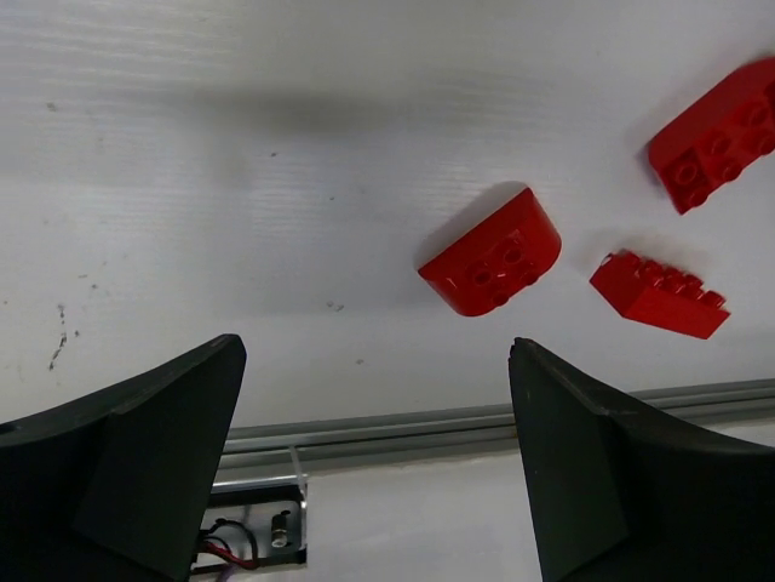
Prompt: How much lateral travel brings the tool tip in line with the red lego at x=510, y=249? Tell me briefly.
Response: 5.8 cm to the right to line up with the red lego at x=510, y=249.

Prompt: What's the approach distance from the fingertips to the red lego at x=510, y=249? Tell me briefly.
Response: Still 6.2 cm.

